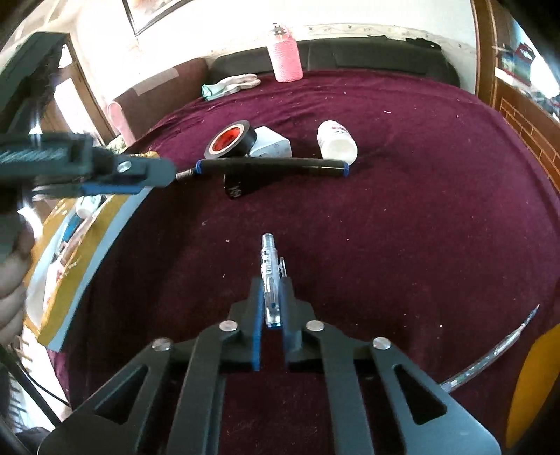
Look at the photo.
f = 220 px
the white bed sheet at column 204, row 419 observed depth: Not found.
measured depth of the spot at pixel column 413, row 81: 37.8 centimeters.
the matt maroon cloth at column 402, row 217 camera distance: 14.8 centimeters.
